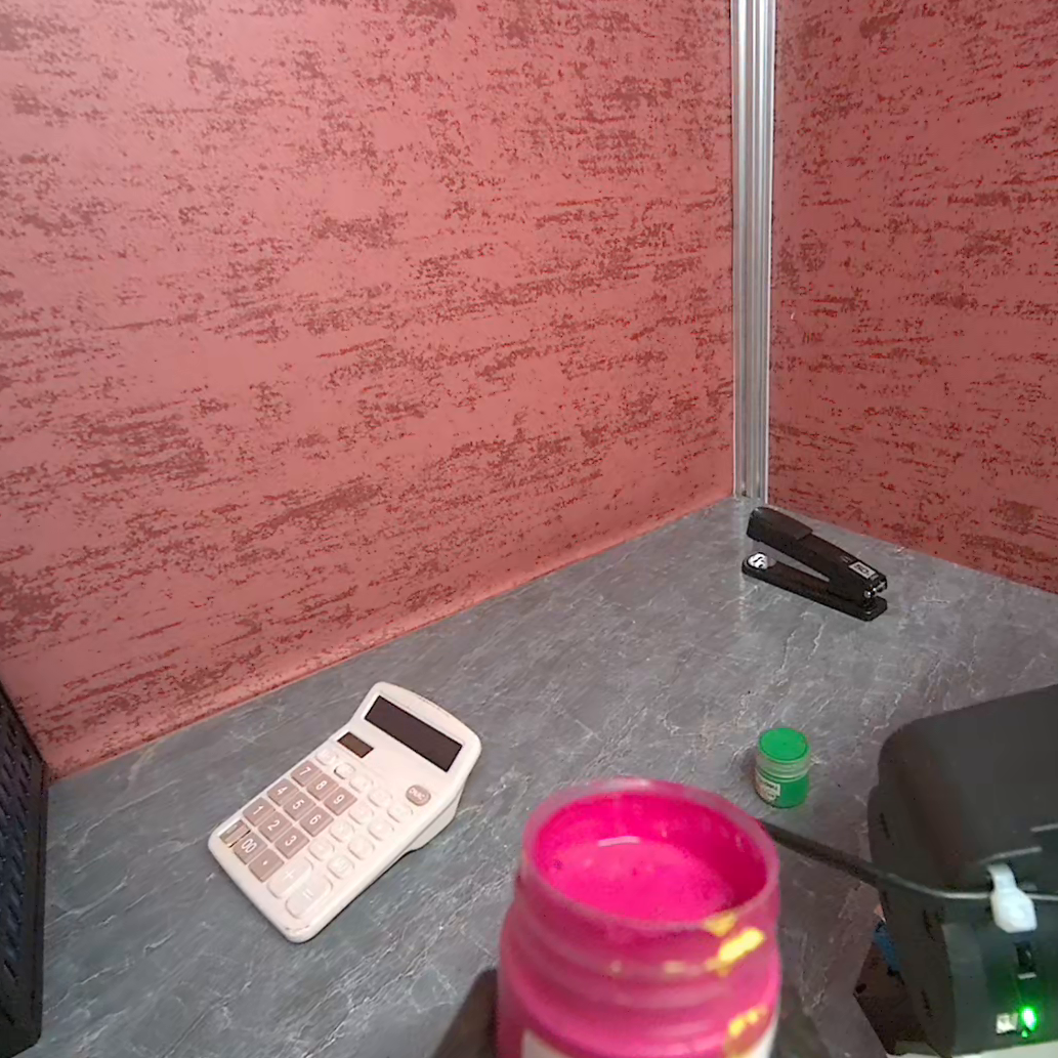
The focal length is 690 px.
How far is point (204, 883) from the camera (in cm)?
41.5
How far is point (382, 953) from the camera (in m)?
0.366
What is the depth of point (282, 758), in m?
0.510
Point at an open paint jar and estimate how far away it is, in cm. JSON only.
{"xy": [642, 984], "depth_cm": 6.4}
